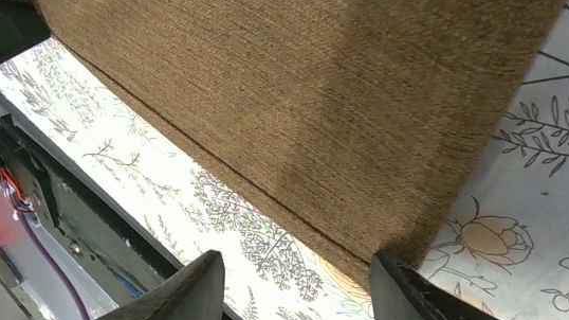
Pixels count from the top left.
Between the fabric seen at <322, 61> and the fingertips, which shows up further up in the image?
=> the fabric seen at <322, 61>
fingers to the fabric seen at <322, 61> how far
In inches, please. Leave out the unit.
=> 2.4
